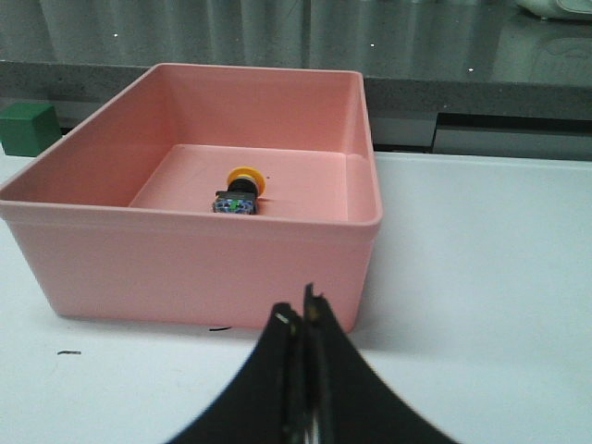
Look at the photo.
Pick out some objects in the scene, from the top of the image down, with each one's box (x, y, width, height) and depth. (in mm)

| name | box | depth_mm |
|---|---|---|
| pink plastic bin | [0, 64, 382, 266] | 274 |
| green block | [0, 103, 62, 54] | 532 |

